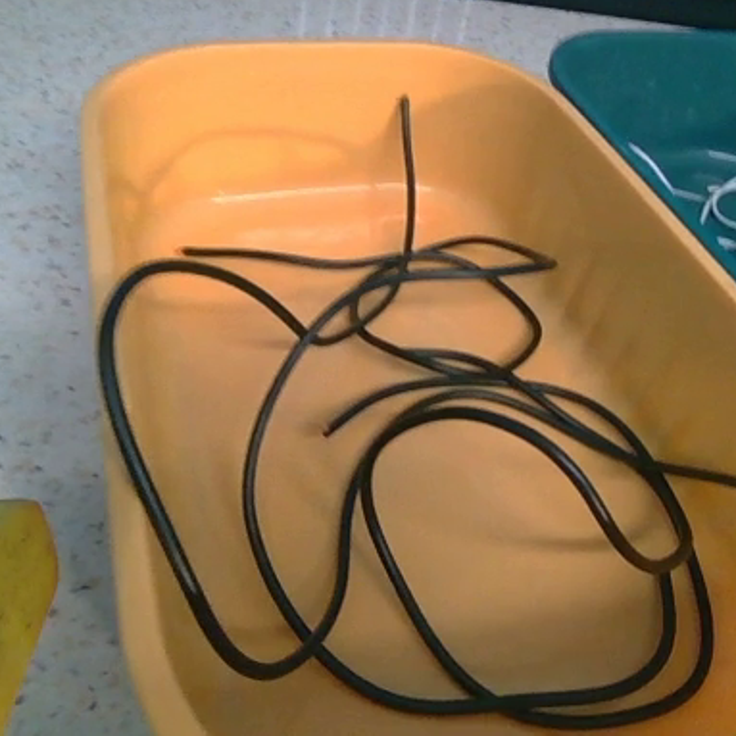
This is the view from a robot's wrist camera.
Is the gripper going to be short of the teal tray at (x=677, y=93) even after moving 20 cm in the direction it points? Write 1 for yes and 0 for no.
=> 1
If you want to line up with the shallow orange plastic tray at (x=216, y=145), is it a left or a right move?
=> left
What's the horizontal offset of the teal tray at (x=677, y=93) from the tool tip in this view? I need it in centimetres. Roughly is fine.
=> right by 12 cm
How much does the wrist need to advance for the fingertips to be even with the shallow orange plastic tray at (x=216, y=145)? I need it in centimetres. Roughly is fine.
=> 20 cm
